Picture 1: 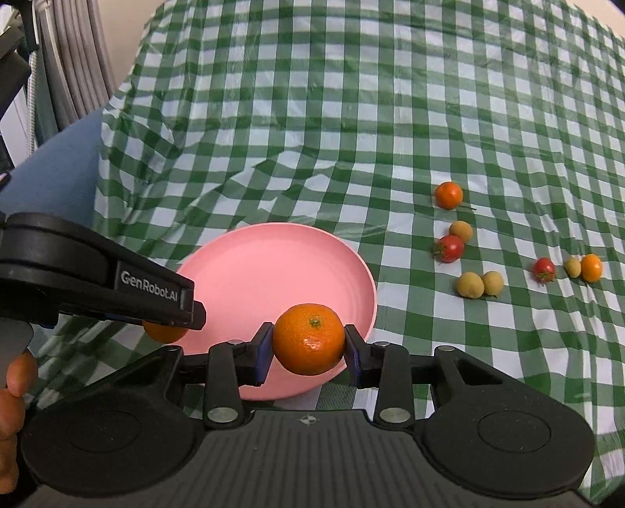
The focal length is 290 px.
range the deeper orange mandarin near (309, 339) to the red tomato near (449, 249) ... 23.7 cm.
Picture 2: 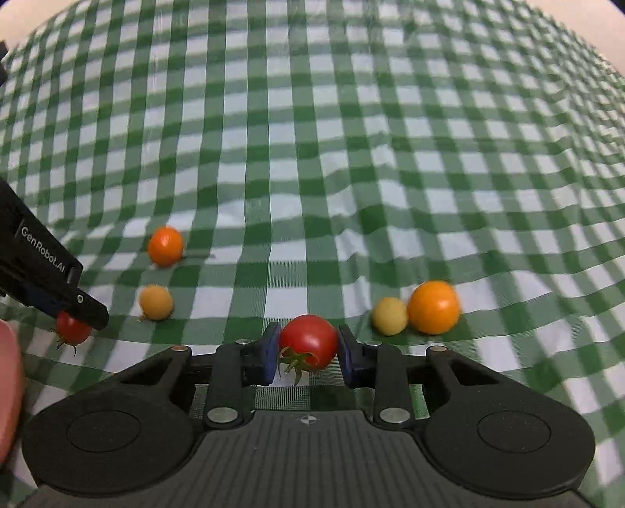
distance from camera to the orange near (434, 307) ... 18.1 cm.
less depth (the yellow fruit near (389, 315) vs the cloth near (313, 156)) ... The yellow fruit.
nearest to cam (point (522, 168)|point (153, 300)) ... Point (153, 300).
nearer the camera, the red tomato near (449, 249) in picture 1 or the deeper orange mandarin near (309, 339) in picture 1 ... The deeper orange mandarin.
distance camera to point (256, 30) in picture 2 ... 32.6 cm.
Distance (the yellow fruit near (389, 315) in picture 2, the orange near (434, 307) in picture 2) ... 3.2 cm.
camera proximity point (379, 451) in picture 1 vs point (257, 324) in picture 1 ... Point (379, 451) in picture 1.
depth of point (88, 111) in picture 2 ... 31.1 cm.
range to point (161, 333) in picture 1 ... 16.1 cm.
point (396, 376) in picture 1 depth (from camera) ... 7.5 cm.
